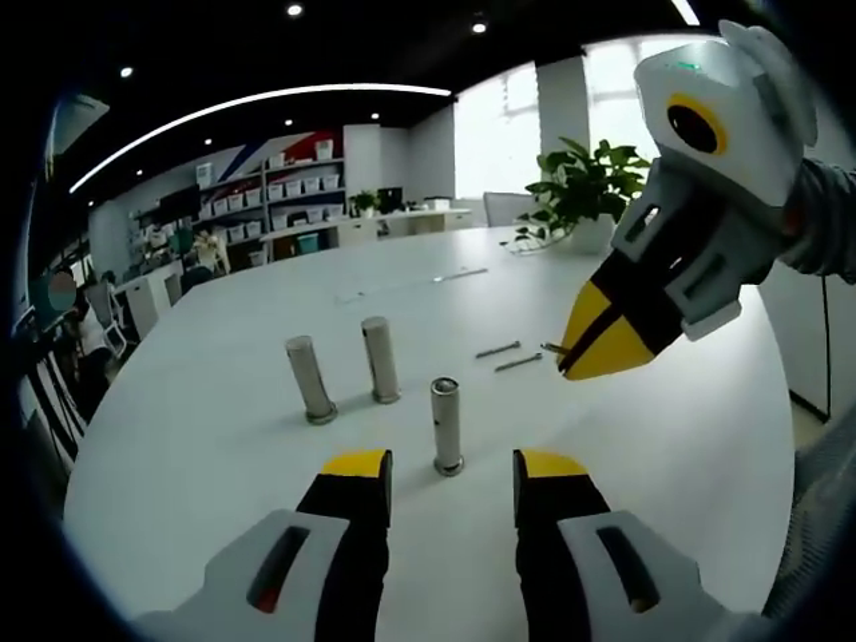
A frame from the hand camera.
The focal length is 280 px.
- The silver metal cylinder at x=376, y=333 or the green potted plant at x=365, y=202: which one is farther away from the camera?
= green potted plant
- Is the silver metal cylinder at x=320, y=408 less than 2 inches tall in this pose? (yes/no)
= No.
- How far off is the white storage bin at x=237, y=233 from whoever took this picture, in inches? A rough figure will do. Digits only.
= 151
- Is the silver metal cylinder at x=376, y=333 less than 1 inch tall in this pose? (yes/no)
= No.
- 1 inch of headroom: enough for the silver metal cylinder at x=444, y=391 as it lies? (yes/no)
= No.
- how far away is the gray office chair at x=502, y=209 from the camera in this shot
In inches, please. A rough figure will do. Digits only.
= 64
